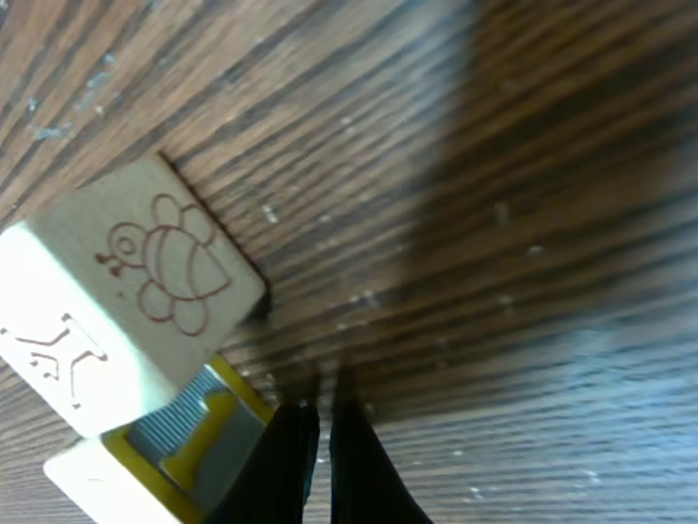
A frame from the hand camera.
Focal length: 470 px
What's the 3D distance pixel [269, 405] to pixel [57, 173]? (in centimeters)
It's about 6.5 cm.
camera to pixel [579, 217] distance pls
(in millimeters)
The camera is 62 mm from pixel [579, 217].
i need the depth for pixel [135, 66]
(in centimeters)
I'd estimate 7.1 cm.
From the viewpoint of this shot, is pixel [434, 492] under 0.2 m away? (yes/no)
yes
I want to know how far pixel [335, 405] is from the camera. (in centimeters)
Maybe 9.6 cm.
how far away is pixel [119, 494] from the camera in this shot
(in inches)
Close to 3.3 in.
